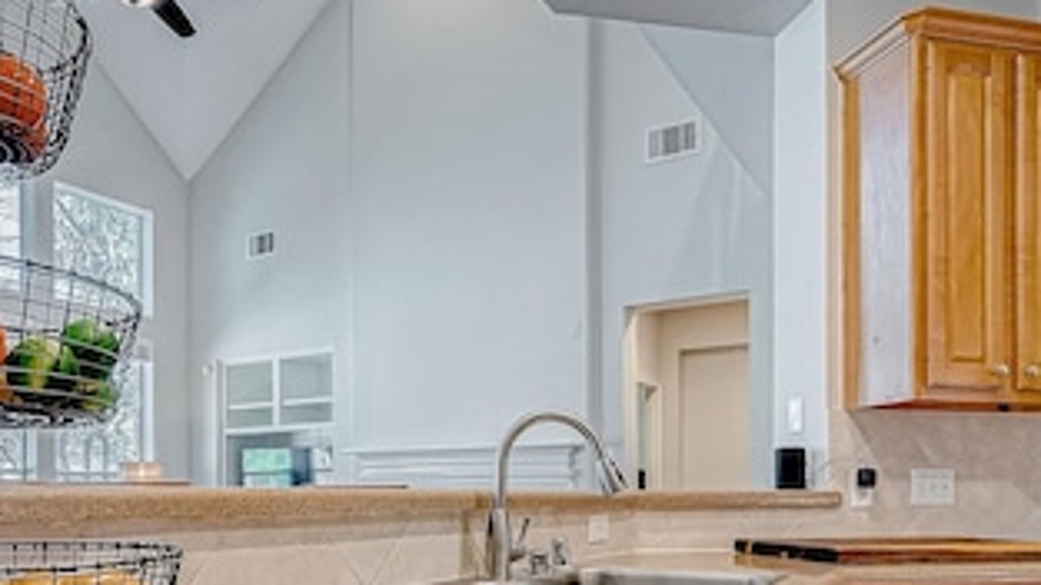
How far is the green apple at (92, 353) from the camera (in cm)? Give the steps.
Edge pixels: (92, 316), (92, 383)
True size ≈ 5.4 cm
Size in pixels = 383 − 316 = 67 px
Focal length ≈ 950 px
Depth = focal length × true size / size in pixels = 950 × 5.4 / 67 = 76.6 cm
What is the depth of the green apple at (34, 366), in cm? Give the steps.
Edge pixels: (4, 366), (74, 366)
True size ≈ 5.4 cm
Size in pixels = 74 − 4 = 70 px
Depth = focal length × true size / size in pixels = 950 × 5.4 / 70 = 73.3 cm
